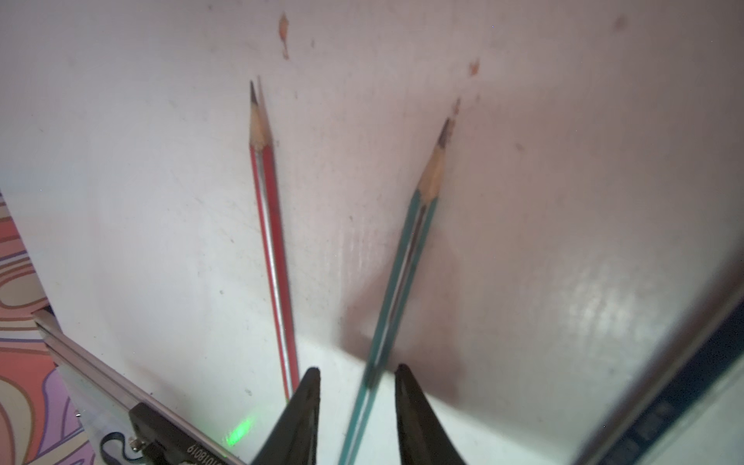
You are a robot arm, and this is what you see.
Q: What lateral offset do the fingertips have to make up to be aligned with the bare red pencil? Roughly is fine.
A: left 0.04 meters
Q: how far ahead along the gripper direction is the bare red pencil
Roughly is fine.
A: about 0.03 meters
